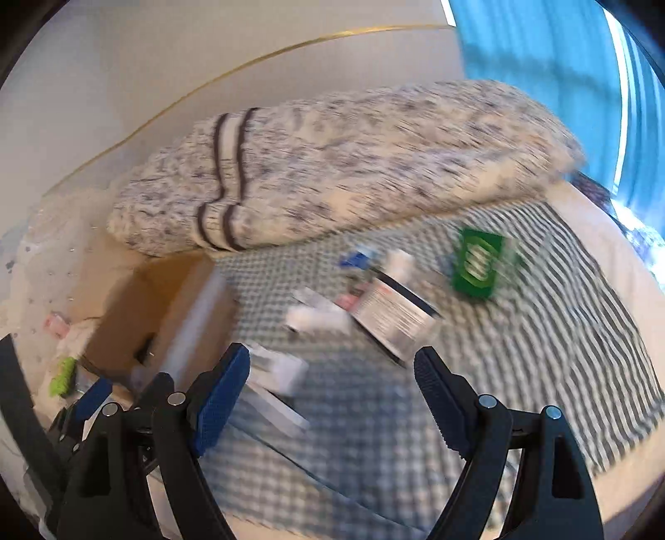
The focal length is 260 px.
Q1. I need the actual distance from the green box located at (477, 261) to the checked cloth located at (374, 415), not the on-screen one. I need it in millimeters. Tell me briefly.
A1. Just about 237 millimetres.

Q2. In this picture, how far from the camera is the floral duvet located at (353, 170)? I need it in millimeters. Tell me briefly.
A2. Estimated at 588 millimetres.

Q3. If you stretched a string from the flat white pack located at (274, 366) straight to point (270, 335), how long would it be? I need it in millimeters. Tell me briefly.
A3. About 80 millimetres.

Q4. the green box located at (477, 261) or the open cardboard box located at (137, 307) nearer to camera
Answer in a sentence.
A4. Pretty sure it's the green box.

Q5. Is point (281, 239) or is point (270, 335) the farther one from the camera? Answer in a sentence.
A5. That would be point (281, 239).

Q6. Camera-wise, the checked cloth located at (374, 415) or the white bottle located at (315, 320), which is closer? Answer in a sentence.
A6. Pretty sure it's the checked cloth.

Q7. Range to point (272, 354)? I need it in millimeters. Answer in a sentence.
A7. Its depth is about 370 millimetres.

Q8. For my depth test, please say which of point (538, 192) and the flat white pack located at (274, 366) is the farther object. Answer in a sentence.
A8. My answer is point (538, 192).

